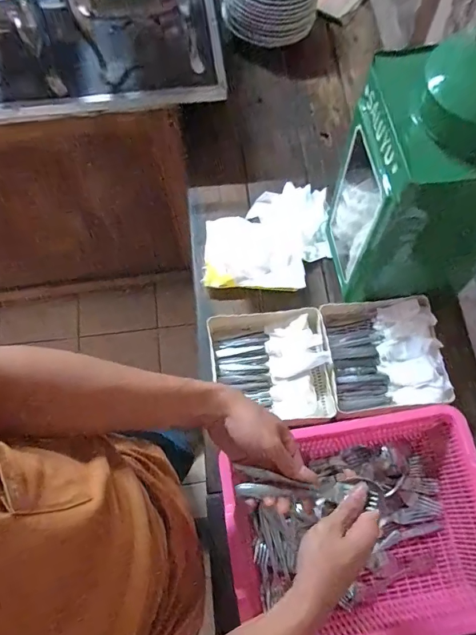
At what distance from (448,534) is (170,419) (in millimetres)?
511

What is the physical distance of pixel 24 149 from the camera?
1031mm

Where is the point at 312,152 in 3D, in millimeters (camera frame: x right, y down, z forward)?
(189, -398, 1069)

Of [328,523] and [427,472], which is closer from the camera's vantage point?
[328,523]

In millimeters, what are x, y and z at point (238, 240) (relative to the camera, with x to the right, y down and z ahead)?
(4, -153, 886)

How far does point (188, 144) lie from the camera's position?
110.3 centimetres

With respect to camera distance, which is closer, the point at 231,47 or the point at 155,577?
the point at 155,577

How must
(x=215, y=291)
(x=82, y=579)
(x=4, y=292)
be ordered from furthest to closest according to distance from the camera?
(x=4, y=292) > (x=215, y=291) > (x=82, y=579)

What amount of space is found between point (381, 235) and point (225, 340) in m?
0.334

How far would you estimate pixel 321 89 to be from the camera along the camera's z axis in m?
1.132

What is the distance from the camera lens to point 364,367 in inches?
29.66

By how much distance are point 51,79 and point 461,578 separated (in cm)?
119.2

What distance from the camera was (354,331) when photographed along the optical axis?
78.4cm

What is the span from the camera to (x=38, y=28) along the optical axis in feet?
2.805

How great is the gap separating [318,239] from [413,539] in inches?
24.04

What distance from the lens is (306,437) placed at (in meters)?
0.601

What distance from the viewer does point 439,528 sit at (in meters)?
0.605

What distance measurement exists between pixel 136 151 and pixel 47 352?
2.643ft

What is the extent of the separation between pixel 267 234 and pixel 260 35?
60.6cm

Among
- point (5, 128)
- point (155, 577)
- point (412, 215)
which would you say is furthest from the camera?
point (5, 128)

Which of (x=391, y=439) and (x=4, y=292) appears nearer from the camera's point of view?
(x=391, y=439)

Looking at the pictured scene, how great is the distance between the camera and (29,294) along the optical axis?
1475mm

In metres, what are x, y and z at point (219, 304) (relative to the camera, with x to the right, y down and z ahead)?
(-0.036, -0.019, 0.837)
